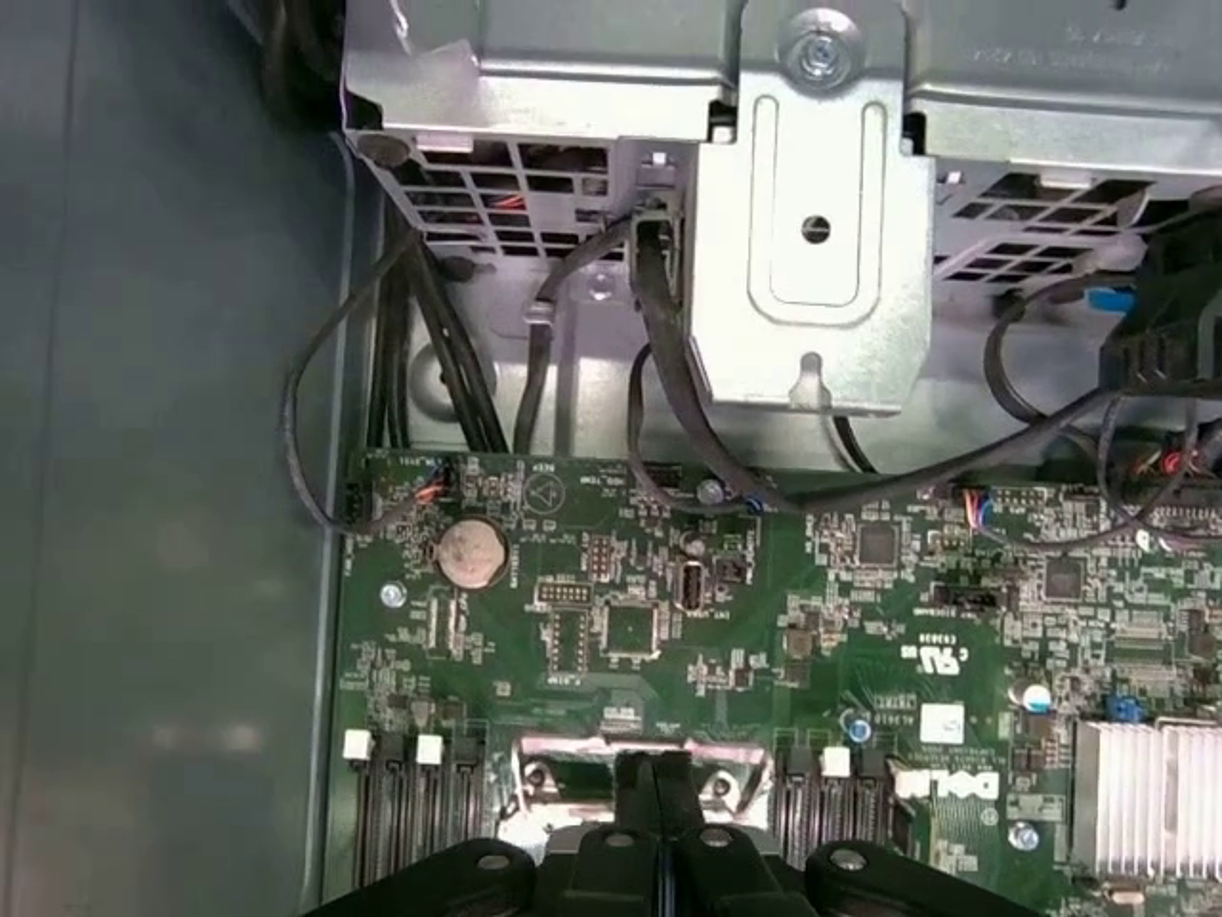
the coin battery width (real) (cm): 2.2
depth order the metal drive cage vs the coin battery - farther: coin battery
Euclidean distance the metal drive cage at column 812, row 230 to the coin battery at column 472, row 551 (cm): 13.0
